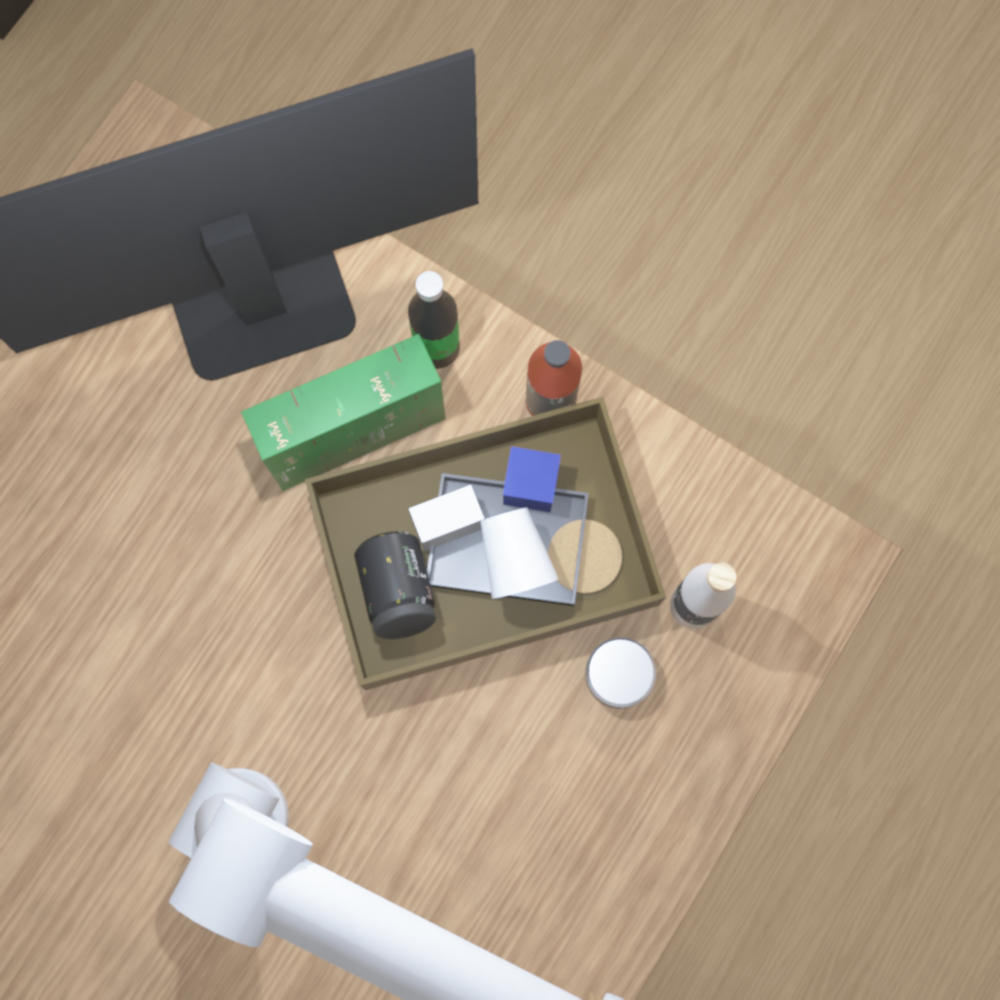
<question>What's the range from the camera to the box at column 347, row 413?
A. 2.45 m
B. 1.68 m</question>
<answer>B</answer>
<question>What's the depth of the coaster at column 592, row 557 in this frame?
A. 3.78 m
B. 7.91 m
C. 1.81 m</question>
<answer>C</answer>
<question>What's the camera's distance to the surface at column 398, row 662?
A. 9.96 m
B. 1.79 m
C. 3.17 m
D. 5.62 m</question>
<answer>B</answer>
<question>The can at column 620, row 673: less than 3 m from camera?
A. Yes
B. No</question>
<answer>A</answer>
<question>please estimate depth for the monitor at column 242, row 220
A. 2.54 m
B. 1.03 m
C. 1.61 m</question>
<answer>C</answer>
